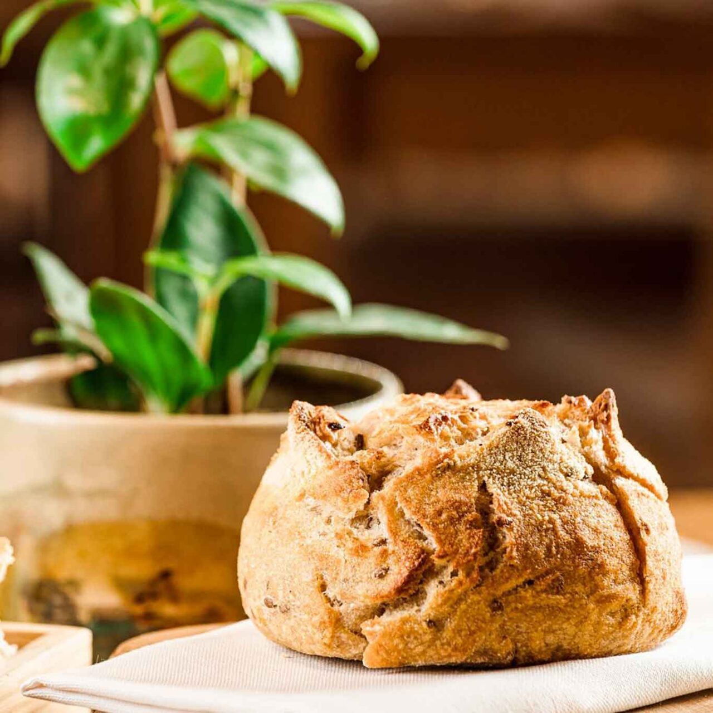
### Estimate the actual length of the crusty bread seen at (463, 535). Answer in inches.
About 3.8in, I think.

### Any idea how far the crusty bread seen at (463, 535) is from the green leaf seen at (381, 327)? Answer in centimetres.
I'd say 14.7cm.

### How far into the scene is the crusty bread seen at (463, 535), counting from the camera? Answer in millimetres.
The crusty bread seen at (463, 535) sits about 373mm away.

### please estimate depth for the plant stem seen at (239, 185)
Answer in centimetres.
Estimated at 56.7cm.

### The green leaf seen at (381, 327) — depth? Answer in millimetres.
It's 512mm away.

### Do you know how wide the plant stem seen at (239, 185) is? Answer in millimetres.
About 5mm.

